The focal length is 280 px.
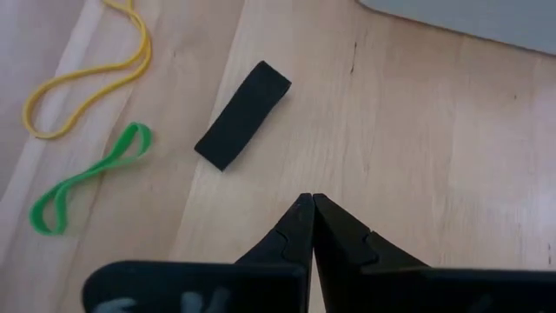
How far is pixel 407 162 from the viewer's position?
0.511 feet

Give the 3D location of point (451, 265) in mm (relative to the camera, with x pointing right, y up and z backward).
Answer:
(89, -55, -145)

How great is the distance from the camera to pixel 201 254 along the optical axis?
0.14m

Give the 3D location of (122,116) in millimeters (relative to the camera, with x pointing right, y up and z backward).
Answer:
(-88, 24, -154)

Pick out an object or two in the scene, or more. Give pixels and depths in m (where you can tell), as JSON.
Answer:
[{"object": "green band", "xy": [85, 176]}, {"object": "black block", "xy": [241, 114], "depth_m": 0.145}]

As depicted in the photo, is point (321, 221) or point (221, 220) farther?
point (221, 220)

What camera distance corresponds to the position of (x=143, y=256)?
0.458ft

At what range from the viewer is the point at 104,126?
0.15 m

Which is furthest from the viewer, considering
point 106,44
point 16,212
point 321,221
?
point 106,44

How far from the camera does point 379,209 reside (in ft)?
0.49

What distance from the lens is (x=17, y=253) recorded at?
0.14 meters

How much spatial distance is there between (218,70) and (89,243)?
0.11m

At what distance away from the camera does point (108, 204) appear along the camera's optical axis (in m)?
0.14

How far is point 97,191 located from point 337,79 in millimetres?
145

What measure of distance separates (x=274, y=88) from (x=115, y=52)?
0.10 meters

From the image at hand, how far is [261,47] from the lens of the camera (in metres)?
0.17

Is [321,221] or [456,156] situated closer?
[321,221]

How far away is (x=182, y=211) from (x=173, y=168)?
0.078 feet
